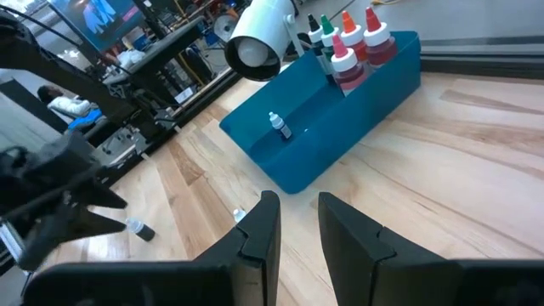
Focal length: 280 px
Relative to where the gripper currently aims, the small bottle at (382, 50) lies 118 mm to the right and 57 mm up.
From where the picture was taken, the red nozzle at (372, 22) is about 314 mm away.
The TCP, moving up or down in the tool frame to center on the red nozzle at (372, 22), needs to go 88 mm up.
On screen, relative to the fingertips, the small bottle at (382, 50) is higher.
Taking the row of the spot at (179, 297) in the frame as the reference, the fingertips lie above it.
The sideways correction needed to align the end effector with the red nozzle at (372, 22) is 103 mm to the right.
